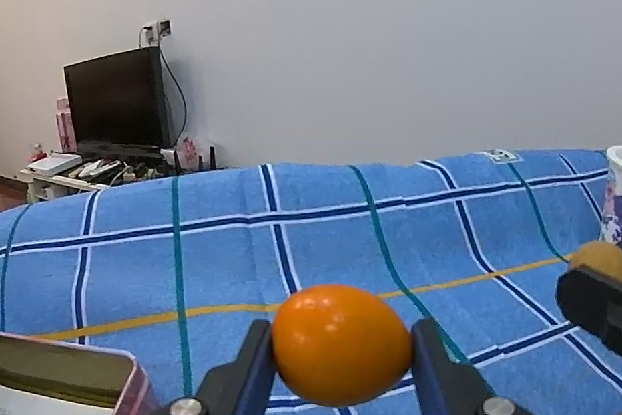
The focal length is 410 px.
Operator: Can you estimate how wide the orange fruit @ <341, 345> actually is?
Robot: roughly 3.7 cm
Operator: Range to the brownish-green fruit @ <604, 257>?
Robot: roughly 11.3 cm
